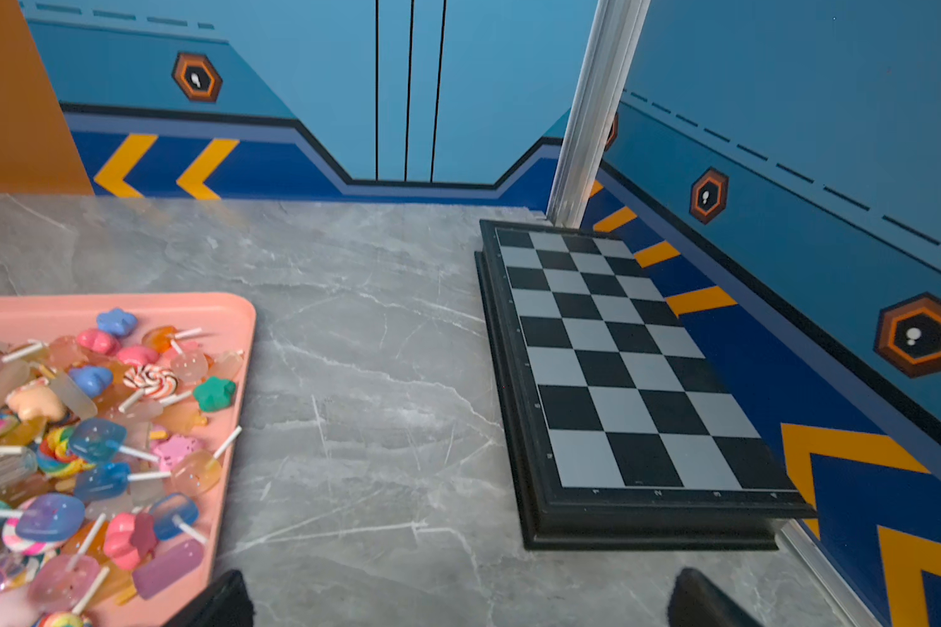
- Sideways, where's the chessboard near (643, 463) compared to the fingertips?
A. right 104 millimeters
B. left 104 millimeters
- A.
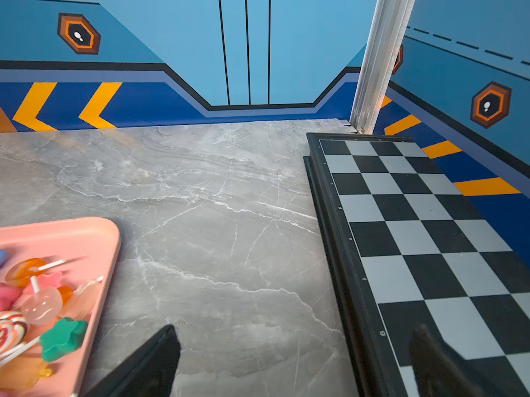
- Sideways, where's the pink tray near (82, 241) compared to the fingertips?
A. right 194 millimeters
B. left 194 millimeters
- B.
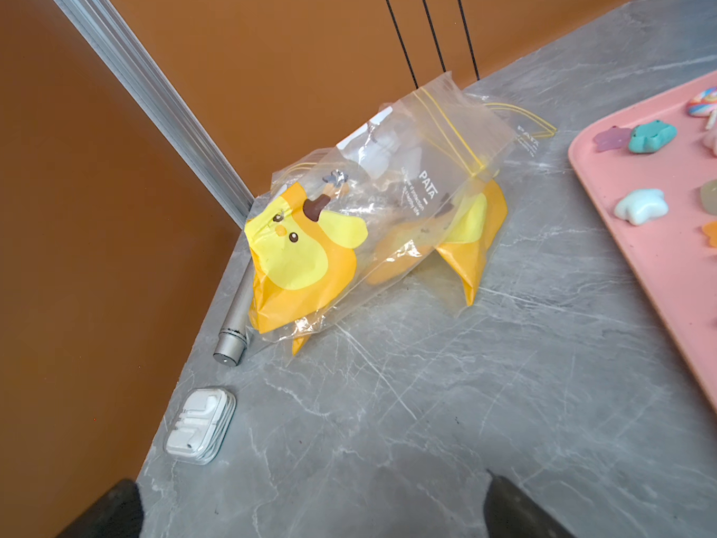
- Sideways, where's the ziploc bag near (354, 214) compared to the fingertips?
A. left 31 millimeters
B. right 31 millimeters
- B.
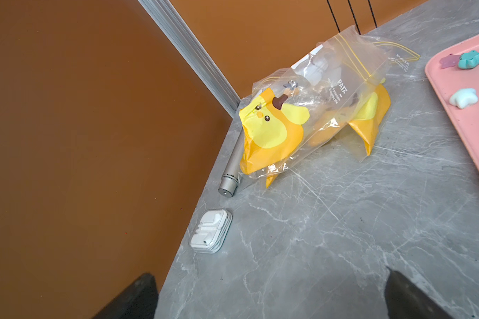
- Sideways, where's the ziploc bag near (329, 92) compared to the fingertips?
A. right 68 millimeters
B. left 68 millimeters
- A.
